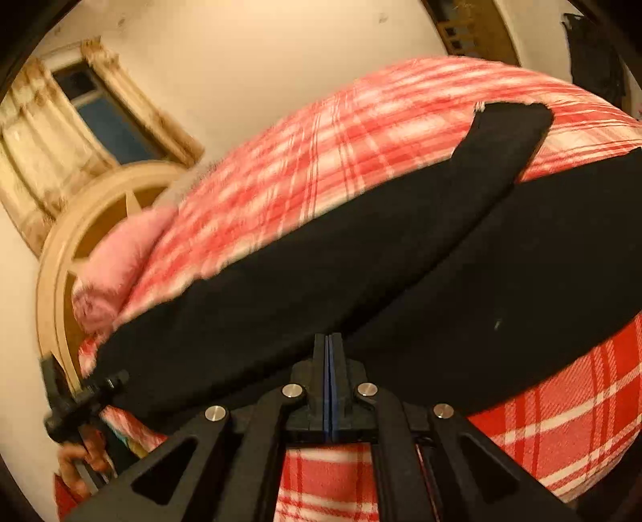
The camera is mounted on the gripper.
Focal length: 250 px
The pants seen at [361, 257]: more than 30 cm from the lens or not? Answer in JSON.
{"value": false}

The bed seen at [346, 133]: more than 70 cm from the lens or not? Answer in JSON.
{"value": false}

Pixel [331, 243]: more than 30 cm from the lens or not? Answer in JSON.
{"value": false}

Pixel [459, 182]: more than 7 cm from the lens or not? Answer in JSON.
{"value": true}

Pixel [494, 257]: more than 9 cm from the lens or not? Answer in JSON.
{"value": true}

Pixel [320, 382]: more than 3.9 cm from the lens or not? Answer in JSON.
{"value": true}

